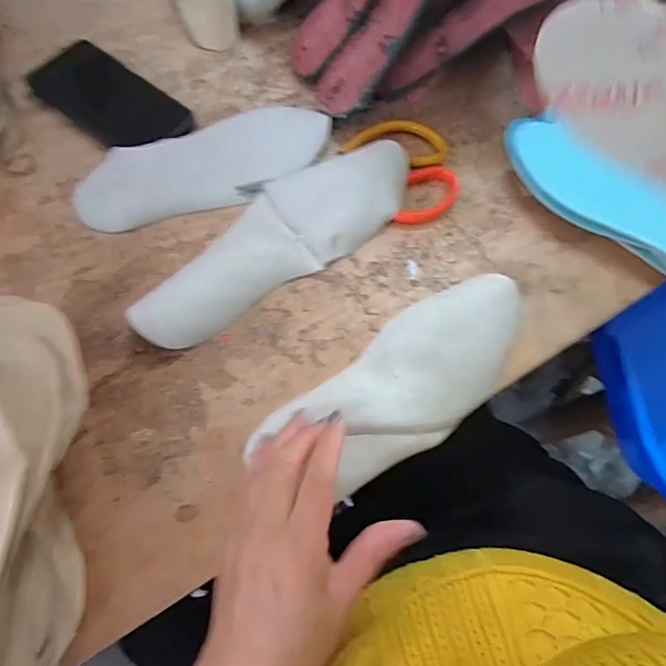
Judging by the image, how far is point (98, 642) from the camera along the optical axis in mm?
285

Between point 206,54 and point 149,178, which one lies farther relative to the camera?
point 206,54

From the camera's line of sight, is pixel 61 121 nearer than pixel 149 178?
No

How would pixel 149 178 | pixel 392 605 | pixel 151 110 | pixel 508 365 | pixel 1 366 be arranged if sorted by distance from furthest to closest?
1. pixel 151 110
2. pixel 149 178
3. pixel 508 365
4. pixel 392 605
5. pixel 1 366

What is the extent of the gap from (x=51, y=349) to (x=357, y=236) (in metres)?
0.242

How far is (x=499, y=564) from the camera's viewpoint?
317 millimetres

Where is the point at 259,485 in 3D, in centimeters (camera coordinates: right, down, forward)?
(-4.3, 8.9, 27.3)

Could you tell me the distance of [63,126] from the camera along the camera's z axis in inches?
17.57

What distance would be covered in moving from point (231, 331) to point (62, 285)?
14.7 cm

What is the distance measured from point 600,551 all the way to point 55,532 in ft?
1.385

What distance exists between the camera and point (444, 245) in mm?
407

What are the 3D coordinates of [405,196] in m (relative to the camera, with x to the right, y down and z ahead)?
(0.065, -0.122, 0.417)

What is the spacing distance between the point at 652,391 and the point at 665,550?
0.284 meters

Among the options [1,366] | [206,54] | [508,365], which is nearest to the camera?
[1,366]

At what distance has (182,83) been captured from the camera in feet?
1.564

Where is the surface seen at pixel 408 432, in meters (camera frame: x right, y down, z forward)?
(0.055, 0.072, 0.337)

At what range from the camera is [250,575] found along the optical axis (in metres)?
0.249

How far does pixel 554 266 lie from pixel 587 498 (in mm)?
212

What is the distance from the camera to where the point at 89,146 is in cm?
44.2

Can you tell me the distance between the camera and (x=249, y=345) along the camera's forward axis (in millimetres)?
368

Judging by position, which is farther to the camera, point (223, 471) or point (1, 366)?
point (223, 471)

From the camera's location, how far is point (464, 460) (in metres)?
0.457

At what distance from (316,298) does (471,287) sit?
0.125 metres
